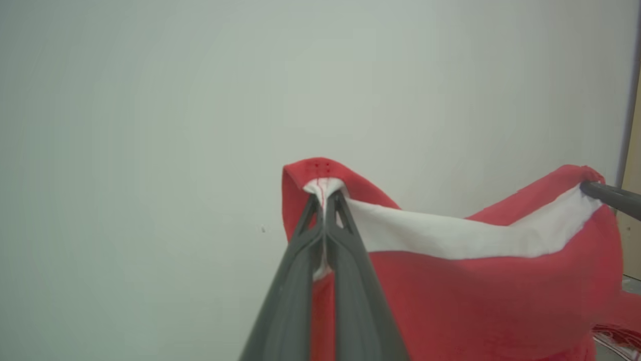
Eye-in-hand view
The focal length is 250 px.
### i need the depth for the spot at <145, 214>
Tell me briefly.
The spot at <145, 214> is at a depth of 339 millimeters.

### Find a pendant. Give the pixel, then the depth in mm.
This photo doesn't show any pendant.

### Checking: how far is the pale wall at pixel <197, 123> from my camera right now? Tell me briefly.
The z-distance from the camera to the pale wall at pixel <197, 123> is 347 millimeters.

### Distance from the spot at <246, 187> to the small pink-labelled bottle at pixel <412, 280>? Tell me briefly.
I don't see any small pink-labelled bottle in this image.

